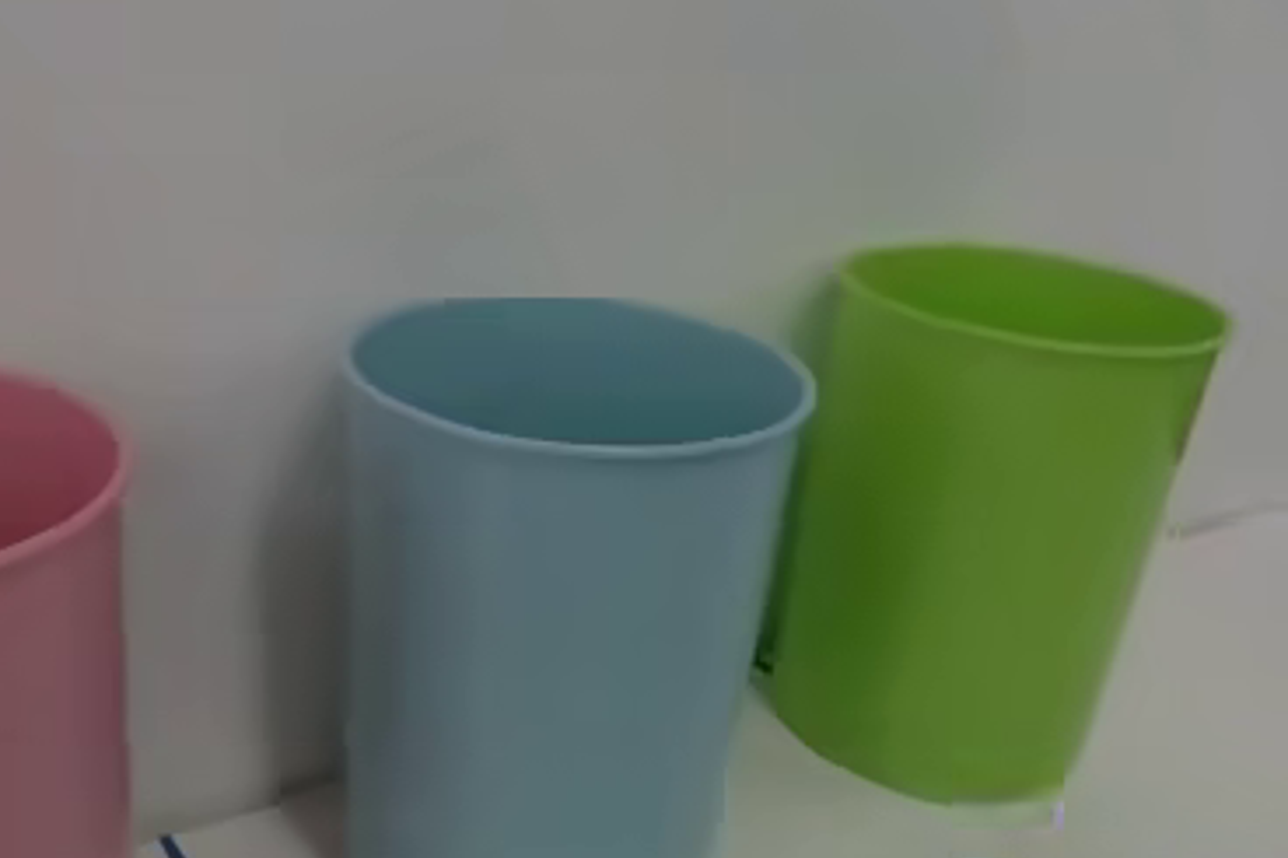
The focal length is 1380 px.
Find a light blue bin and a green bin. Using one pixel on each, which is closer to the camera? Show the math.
Light blue bin: at (554, 597), depth: about 44.1 cm
Green bin: at (981, 495), depth: about 57.4 cm
Compare the depths: 44.1 < 57.4
Answer: light blue bin
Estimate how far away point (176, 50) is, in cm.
46.3
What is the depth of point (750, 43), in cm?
57.5
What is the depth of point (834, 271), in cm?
64.8
